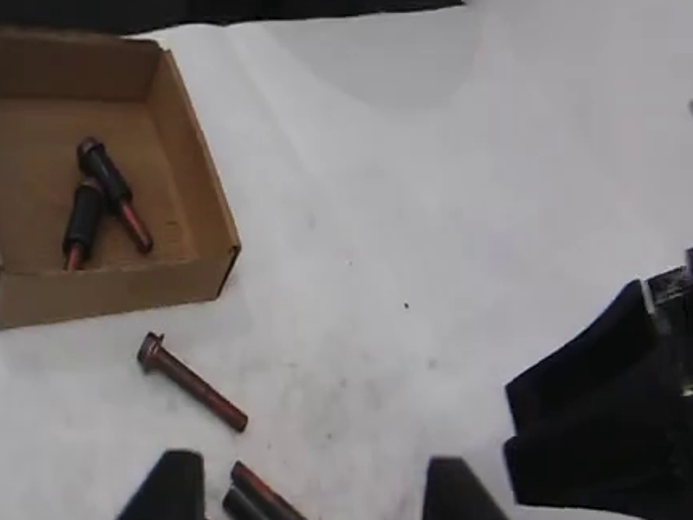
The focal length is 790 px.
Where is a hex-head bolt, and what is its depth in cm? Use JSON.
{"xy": [94, 161], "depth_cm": 45.8}
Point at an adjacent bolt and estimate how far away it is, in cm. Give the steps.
Position in the image: (155, 358)
Endpoints: (143, 344), (236, 431)
Apparent size = √((236 - 143)² + (431 - 344)²) = 127 px
True size ≈ 6.3 cm
Distance from the camera = focal length × true size / apparent size = 790 × 6.3 / 127 = 39.2 cm
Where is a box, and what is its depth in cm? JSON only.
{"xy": [26, 92], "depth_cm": 48.5}
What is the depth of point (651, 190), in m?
0.657
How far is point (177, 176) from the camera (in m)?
0.480
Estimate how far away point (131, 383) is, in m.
0.388
